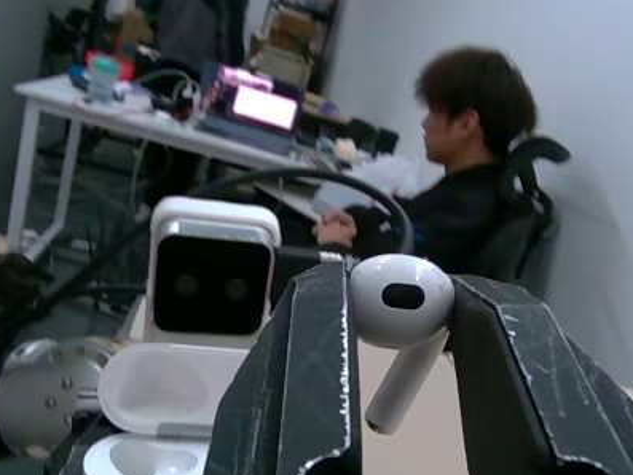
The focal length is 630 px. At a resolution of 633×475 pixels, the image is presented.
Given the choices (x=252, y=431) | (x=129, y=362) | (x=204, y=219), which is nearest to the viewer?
(x=252, y=431)

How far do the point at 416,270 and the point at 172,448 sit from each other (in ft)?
0.25

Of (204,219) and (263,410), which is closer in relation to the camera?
(263,410)

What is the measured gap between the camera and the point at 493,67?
3.973 ft

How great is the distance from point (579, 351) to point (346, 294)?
3.1cm

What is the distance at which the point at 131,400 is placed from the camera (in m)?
0.15

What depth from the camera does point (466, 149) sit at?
49.58 inches

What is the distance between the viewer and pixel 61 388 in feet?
0.96

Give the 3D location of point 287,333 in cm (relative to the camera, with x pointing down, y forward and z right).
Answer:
(1.1, 7.4, -0.3)

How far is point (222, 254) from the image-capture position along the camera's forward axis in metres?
0.22

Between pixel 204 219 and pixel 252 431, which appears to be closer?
pixel 252 431

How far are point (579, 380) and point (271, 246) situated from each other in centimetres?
16.2

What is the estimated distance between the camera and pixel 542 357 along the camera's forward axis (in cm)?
6.8

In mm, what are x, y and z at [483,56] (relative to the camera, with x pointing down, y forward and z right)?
(-357, 1223, 330)

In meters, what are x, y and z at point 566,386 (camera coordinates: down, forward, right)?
(0.016, 0.065, 0.027)

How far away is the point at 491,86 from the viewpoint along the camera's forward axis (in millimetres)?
1204

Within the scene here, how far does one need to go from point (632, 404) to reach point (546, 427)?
0.039ft

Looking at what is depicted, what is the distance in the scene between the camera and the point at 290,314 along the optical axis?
78 millimetres

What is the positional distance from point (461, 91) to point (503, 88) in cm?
8.0

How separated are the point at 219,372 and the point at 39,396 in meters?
0.18

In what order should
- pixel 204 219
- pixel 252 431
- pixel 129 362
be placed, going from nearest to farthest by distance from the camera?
pixel 252 431, pixel 129 362, pixel 204 219

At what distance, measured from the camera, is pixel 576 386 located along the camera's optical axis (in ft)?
0.21
